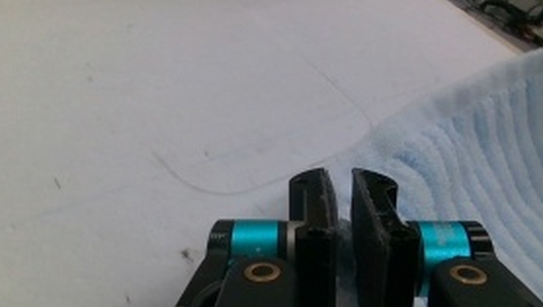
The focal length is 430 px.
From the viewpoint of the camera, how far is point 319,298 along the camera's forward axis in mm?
78

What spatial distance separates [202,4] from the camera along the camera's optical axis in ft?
1.051

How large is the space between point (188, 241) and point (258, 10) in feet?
0.764

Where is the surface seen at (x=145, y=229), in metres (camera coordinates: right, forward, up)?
(-0.048, 0.165, -0.030)

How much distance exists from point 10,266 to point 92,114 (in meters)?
0.084

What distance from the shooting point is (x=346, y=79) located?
1.012 feet

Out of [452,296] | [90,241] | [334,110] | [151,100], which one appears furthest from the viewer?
[334,110]

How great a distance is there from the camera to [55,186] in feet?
0.549

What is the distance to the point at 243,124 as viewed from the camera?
23.2 centimetres

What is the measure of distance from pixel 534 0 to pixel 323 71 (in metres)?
3.924

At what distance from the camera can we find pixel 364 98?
296mm

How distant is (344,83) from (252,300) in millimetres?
258

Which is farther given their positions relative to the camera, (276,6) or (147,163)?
(276,6)

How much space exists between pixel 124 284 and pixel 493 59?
0.449 meters

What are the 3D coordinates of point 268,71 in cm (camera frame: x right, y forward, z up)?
(-0.1, 28.2, 5.3)

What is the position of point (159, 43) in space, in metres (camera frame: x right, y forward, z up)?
(-0.067, 0.264, 0.065)

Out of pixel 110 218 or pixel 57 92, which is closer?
pixel 110 218

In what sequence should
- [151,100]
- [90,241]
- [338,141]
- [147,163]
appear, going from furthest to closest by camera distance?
[338,141] → [151,100] → [147,163] → [90,241]

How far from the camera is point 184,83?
0.244 metres

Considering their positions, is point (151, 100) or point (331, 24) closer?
point (151, 100)

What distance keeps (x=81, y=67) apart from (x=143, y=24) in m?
0.064

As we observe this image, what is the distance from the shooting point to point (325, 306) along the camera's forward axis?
0.254 ft

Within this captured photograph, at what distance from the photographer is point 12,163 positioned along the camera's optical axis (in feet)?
0.557
